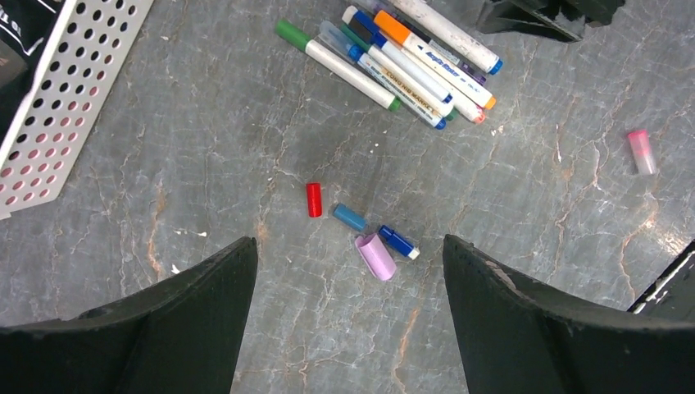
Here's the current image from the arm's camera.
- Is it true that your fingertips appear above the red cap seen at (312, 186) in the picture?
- no
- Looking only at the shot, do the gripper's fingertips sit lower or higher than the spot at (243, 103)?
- lower
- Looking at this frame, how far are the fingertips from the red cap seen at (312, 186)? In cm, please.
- approx. 17.5 cm
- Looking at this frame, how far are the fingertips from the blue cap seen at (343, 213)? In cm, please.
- approx. 17.0 cm
